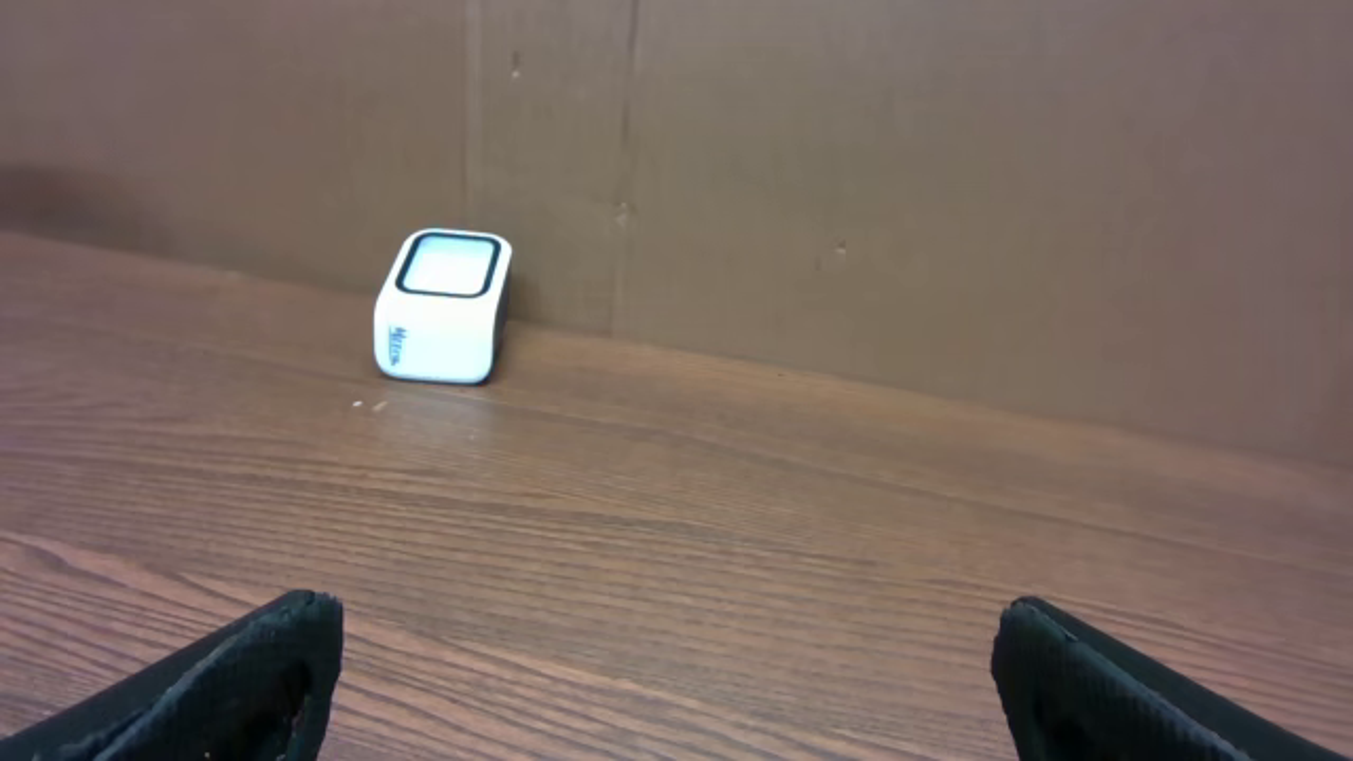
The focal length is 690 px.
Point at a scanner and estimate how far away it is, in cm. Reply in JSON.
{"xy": [447, 307], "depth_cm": 51.8}
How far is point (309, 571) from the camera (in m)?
0.343
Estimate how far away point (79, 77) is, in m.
0.682
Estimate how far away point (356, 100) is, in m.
0.620
